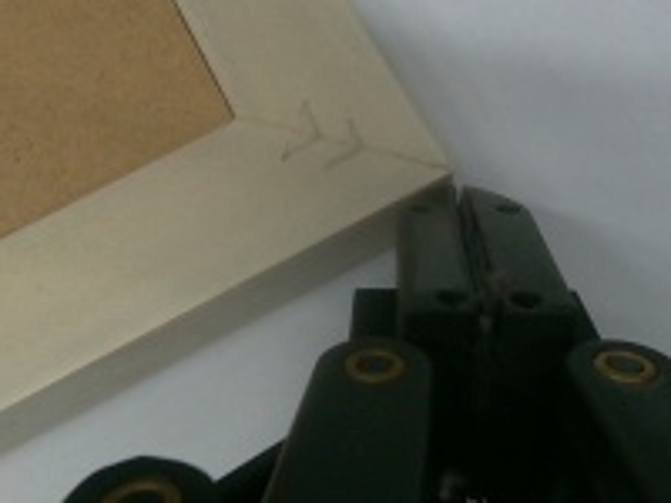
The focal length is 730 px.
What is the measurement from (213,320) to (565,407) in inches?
2.20

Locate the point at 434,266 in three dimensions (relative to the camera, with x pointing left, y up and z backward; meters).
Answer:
(-0.012, -0.002, -0.086)

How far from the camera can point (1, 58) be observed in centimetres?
15.8

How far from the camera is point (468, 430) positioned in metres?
0.080

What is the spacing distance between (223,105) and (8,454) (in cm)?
7.2

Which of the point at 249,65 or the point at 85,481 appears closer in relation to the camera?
the point at 85,481

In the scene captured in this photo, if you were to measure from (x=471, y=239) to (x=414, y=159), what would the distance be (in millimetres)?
25

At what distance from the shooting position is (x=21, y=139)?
0.486ft

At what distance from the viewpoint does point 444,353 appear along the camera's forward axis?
7.9 centimetres

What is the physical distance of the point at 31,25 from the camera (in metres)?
0.161

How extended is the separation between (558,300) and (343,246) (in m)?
0.041

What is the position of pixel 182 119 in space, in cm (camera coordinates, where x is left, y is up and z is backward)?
(3.0, 2.6, -14.4)

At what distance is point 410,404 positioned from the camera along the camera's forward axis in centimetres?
6.7

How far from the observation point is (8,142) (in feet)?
0.487

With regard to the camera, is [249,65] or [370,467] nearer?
[370,467]

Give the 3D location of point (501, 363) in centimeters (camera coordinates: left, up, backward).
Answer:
(-1.8, -1.2, -7.7)

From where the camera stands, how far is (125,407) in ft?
0.368

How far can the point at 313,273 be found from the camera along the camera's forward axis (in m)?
0.113
